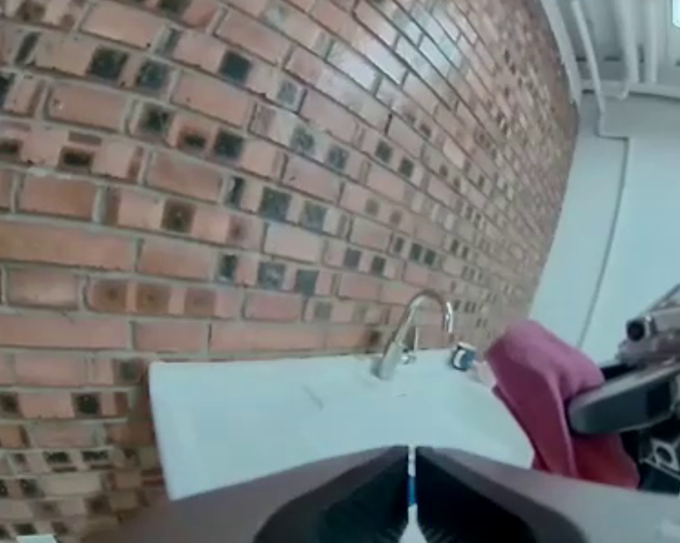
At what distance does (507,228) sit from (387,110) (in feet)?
2.586

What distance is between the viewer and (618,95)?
3.685 feet

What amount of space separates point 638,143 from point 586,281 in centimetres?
108.2

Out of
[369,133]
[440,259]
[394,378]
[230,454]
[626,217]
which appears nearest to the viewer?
[230,454]

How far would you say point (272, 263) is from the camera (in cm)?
50.7

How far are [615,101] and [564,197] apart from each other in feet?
2.945

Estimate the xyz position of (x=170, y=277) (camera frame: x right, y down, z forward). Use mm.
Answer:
(-263, 4, 414)

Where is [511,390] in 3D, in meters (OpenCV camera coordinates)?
(0.103, 0.072, 0.135)

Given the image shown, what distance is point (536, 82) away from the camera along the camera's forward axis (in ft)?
3.112

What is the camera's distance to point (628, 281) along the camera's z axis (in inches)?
42.37

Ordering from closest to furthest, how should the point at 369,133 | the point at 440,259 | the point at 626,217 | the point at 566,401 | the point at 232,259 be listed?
the point at 566,401 < the point at 232,259 < the point at 369,133 < the point at 440,259 < the point at 626,217

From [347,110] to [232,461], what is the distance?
61.6 centimetres

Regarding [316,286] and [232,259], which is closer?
[232,259]

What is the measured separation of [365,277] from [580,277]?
1.573m

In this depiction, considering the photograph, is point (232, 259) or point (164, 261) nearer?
point (164, 261)

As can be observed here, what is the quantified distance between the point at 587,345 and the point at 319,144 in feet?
5.797

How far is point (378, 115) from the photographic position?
55.8 cm

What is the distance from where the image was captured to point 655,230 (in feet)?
3.256

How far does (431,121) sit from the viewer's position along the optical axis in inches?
25.47

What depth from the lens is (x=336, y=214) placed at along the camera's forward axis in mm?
561

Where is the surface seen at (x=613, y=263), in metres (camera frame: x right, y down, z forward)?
(1.619, -0.118, 1.164)

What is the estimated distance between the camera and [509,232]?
1.053 metres
